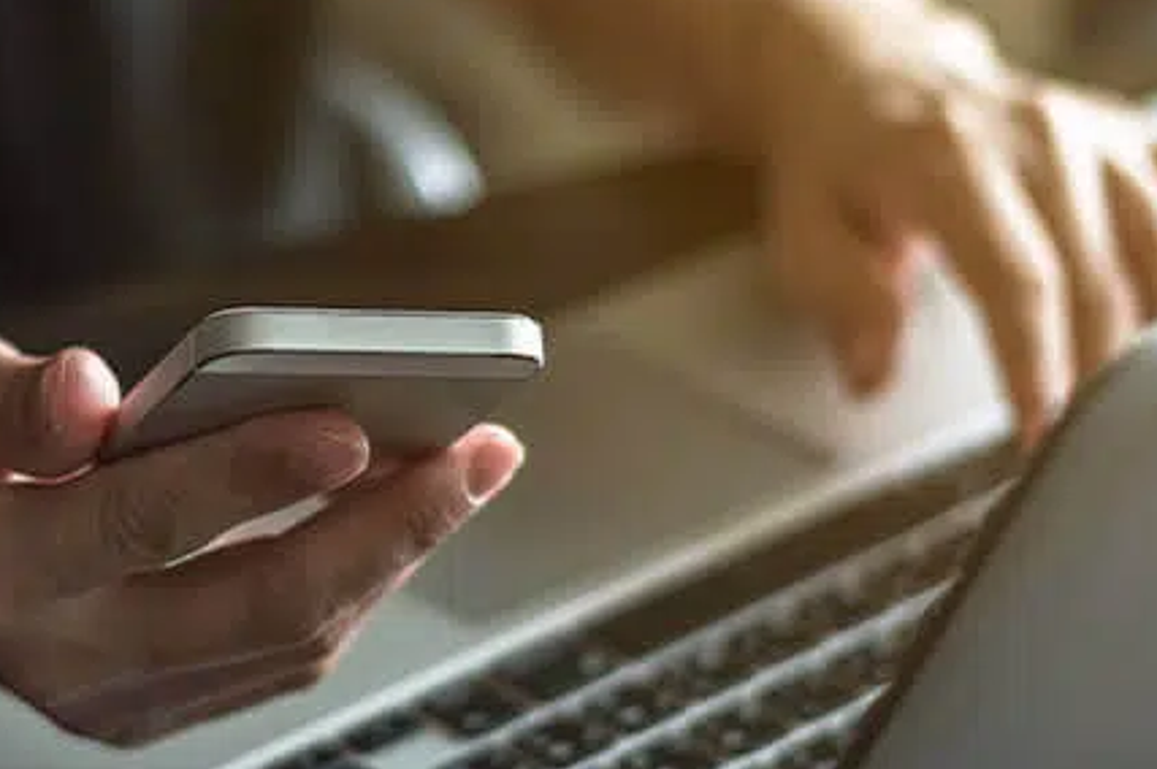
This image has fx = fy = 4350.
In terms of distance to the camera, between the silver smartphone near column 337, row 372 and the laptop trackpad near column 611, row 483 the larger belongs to the laptop trackpad.
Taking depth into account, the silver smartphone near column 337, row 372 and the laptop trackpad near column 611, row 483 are 27.0 cm apart.
